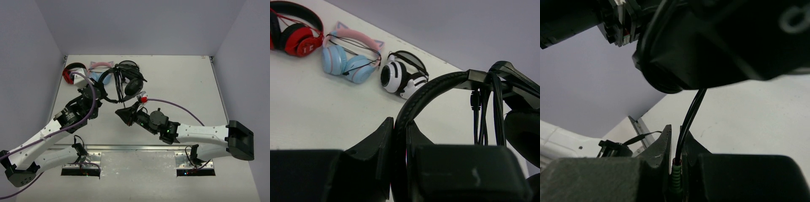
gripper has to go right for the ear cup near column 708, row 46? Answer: Yes
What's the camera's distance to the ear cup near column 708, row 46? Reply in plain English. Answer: I'd say 6.2cm.
